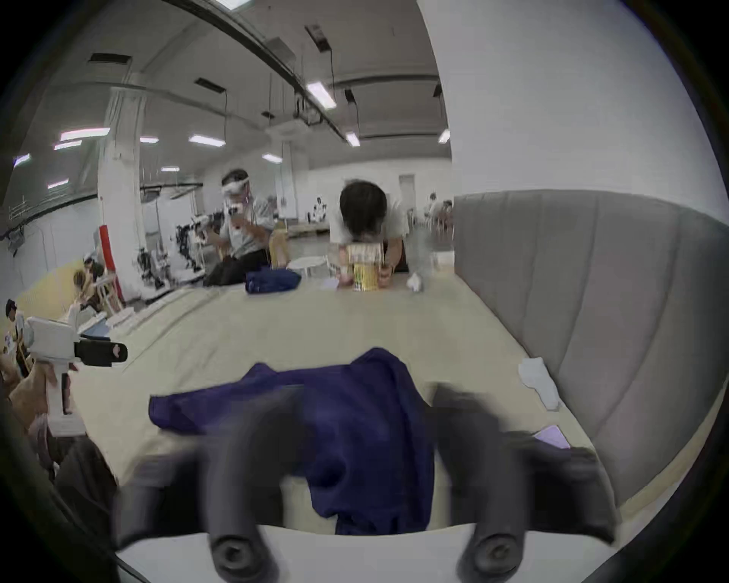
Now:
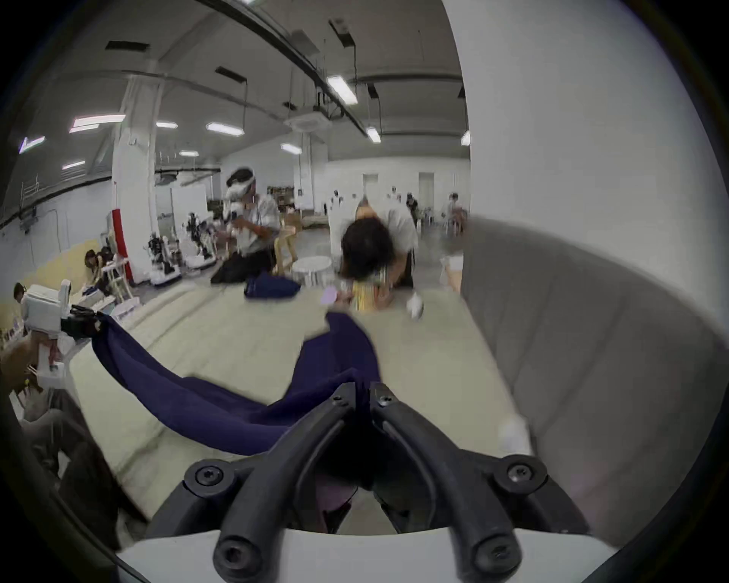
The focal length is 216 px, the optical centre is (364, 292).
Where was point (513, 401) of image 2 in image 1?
[523, 347]
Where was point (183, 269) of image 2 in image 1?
[173, 284]
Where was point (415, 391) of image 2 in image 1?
[431, 347]
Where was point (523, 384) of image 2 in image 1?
[530, 326]
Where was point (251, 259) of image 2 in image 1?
[247, 260]
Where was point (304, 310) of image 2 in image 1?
[309, 295]
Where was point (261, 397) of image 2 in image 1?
[280, 369]
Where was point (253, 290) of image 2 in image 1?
[254, 285]
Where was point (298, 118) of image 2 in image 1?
[278, 127]
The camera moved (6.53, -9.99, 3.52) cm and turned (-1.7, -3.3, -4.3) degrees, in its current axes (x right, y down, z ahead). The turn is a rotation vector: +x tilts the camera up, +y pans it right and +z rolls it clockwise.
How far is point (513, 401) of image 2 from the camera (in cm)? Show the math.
Same point in image 1: (523, 347)
Lens distortion: too large to triangulate
Depth by eye ~ 38.8 cm
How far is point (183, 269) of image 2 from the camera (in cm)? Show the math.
Same point in image 1: (173, 284)
Lens distortion: too large to triangulate
Depth by eye ~ 330.4 cm
